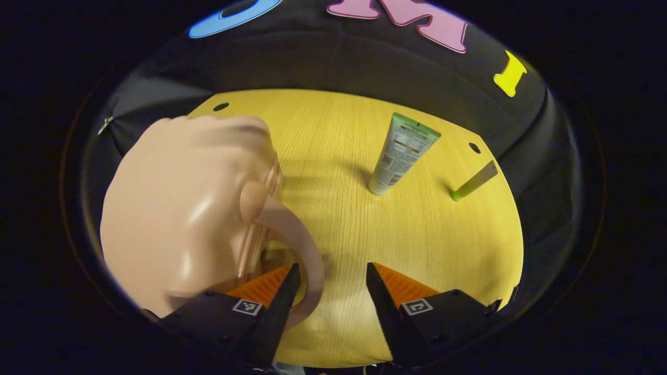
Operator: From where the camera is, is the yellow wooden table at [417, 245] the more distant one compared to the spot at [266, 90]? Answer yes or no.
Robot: no
